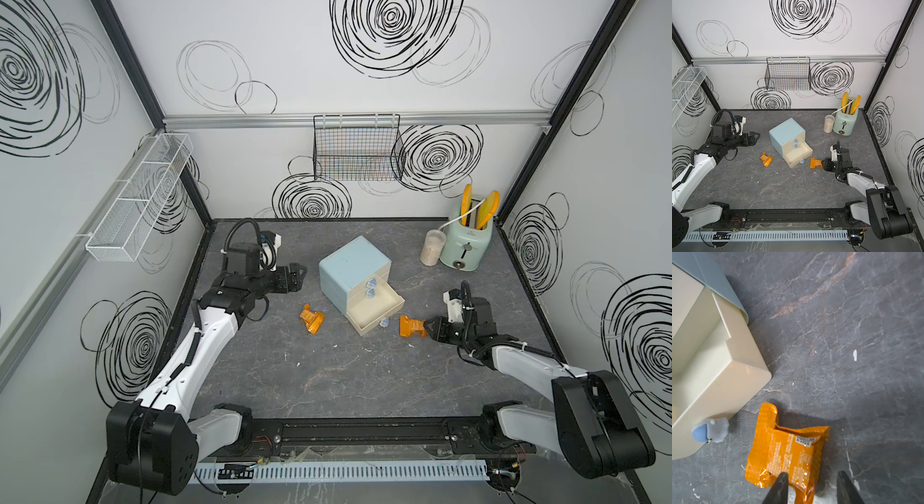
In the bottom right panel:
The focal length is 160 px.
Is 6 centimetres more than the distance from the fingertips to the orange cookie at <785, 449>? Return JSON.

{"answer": true}

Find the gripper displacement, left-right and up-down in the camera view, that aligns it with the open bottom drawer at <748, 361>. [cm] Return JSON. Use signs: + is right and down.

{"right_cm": -5.7, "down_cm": -4.5}

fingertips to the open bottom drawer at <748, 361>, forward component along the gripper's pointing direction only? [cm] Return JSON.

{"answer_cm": 6.9}

